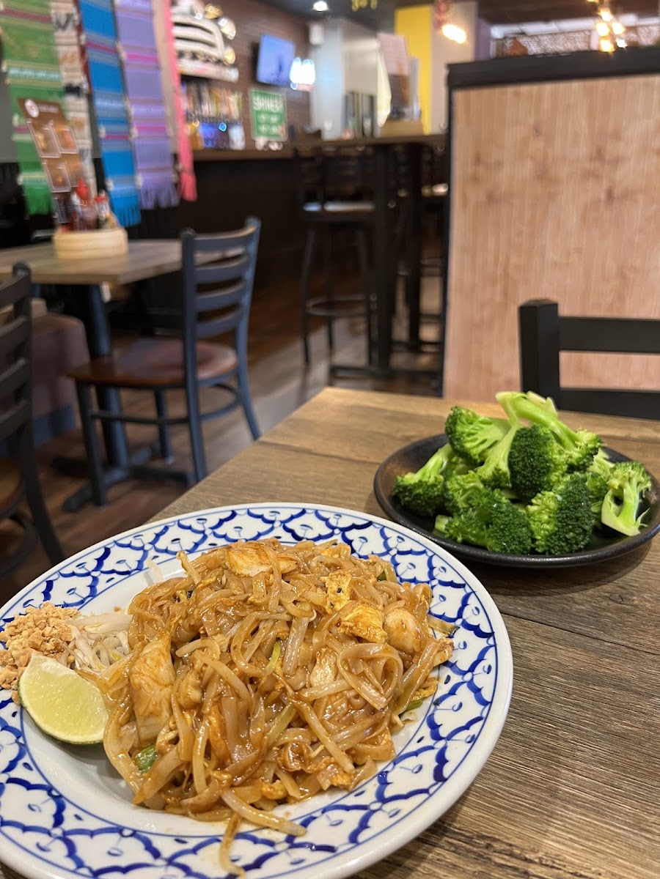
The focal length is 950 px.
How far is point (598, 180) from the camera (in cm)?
227.9
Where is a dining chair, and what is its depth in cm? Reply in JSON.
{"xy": [185, 351], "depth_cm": 260.9}
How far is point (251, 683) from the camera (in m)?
1.05
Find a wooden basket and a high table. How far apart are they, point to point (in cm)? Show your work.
Wooden basket: pixel (91, 243), depth ≈ 289.7 cm
High table: pixel (387, 230), depth ≈ 383.3 cm
Difference across the image ≈ 99.1 cm
Depth difference = 383.3 - 289.7 = 93.6 cm
Distance = √(difference across the image² + depth difference²) = √(99.1² + 93.6²) = 136.3 cm
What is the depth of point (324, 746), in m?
1.01
